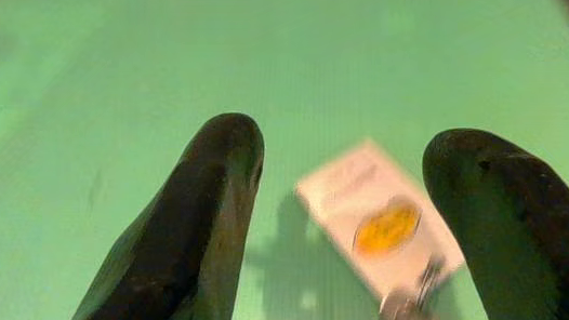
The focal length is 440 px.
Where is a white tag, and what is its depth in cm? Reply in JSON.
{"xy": [377, 216], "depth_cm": 20.8}
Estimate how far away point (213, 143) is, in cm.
8.5
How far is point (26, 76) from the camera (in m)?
0.307
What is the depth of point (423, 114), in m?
0.257
